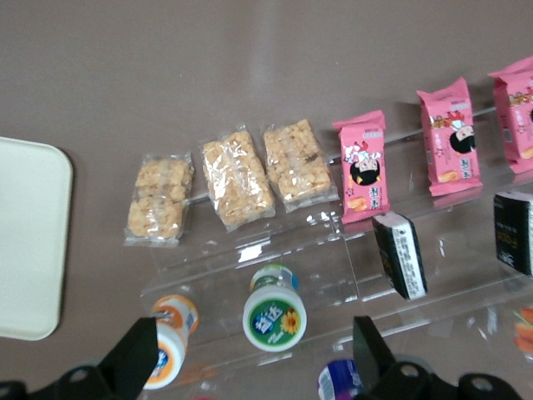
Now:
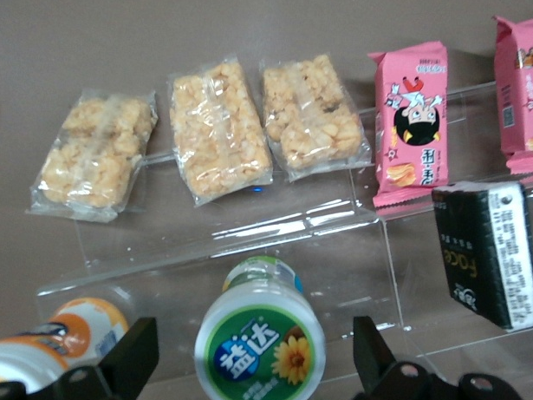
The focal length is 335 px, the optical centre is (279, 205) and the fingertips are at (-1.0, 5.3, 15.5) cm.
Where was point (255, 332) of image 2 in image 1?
[271, 311]
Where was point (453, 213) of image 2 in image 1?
[380, 236]
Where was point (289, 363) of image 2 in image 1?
[288, 324]
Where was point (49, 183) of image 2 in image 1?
[134, 225]
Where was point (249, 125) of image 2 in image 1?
[257, 177]
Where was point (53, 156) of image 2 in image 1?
[133, 207]
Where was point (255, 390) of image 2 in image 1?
[273, 338]
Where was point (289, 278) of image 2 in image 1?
[288, 278]
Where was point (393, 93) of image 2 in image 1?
[349, 152]
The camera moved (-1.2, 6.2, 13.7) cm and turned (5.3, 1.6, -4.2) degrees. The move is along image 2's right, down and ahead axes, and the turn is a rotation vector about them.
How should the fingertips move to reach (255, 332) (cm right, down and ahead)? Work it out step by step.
Match in image 1: (271, 311)
Lens distortion: small, but the point shifts too little to triangulate reliably
Depth ≈ 13.7 cm
Right of the camera = (x − centre x) × depth / focal length = (255 − 279) × 13.7 / 335 = -1.0 cm
Down from the camera = (y − centre y) × depth / focal length = (332 − 205) × 13.7 / 335 = 5.2 cm
From the fingertips = (right, down, depth) − fingertips = (-1.0, 5.2, 13.7) − (-1.0, 5.3, 15.5) = (0.0, -0.1, -1.8) cm
Would closing now pinch that exact spot? yes
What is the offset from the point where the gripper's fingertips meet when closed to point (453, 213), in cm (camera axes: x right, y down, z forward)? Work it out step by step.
Match in image 1: (380, 236)
Lens distortion: small
With the camera's turn undone = (380, 236) rotated by (-5.3, -1.6, 4.2) degrees = (368, 274)
Shift in x = 368 − 453 = -85 px
Pixels from centre = 368 − 279 = 89 px
Depth = (focal length × move right − pixels from centre × move ahead) / shift = (335 × (-1.2) − 89 × 13.7) / (-85) = (-402 − 1219.3) / (-85) = -1621.3 / (-85) = 19.1 cm
Right of the camera = (x − centre x) × depth / focal length = (453 − 279) × 19.1 / 335 = 9.9 cm
Down from the camera = (y − centre y) × depth / focal length = (213 − 205) × 19.1 / 335 = 0.5 cm
From the fingertips = (right, down, depth) − fingertips = (9.9, 0.5, 19.1) − (-1.0, 5.3, 15.5) = (10.9, -4.8, 3.6) cm
Would closing now pinch that exact spot? no
